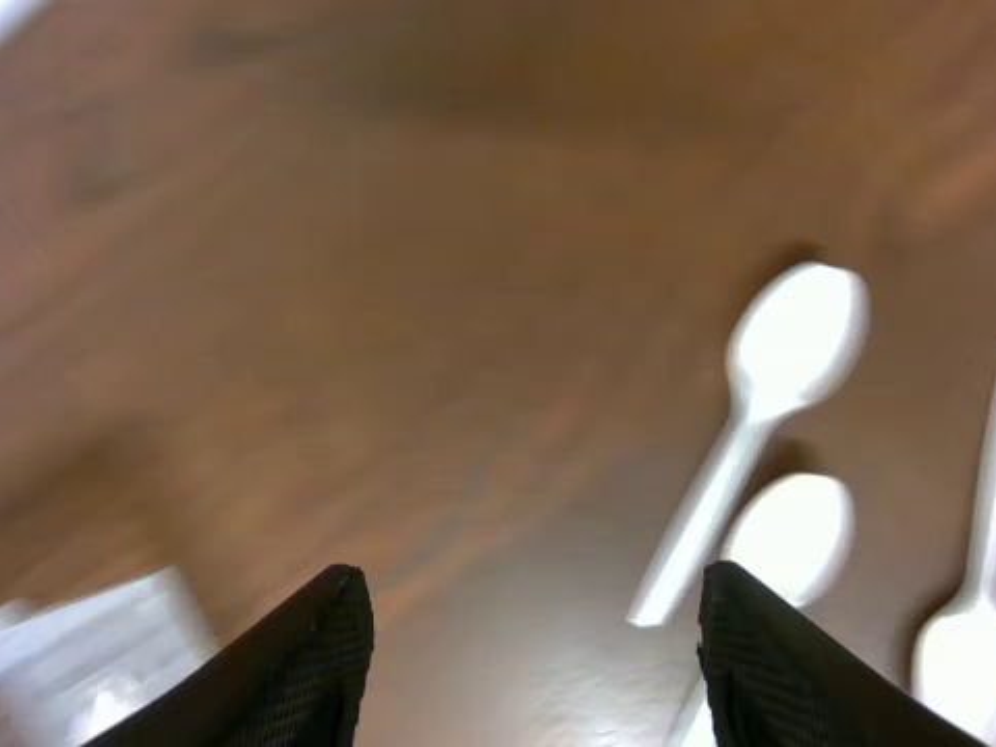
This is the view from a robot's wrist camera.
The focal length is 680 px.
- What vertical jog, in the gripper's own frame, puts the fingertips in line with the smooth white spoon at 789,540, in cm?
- Move the gripper 11.1 centimeters down.
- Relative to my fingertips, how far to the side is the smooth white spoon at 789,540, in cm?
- From here, 11.1 centimeters to the right.
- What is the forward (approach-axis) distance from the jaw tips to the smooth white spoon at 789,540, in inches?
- 6.1 inches more.
